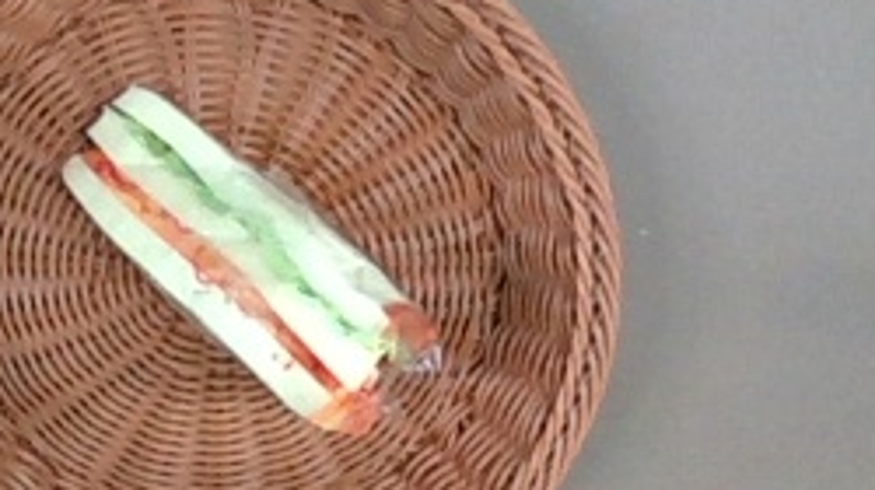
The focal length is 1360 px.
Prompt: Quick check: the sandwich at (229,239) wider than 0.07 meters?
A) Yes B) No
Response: B) No

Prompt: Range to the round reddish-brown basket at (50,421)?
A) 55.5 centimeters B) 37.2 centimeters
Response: A) 55.5 centimeters

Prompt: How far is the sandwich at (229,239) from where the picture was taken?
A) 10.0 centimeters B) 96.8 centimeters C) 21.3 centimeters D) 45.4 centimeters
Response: D) 45.4 centimeters

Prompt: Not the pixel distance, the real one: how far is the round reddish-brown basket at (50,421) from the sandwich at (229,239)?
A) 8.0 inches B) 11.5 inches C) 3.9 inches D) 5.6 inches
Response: D) 5.6 inches

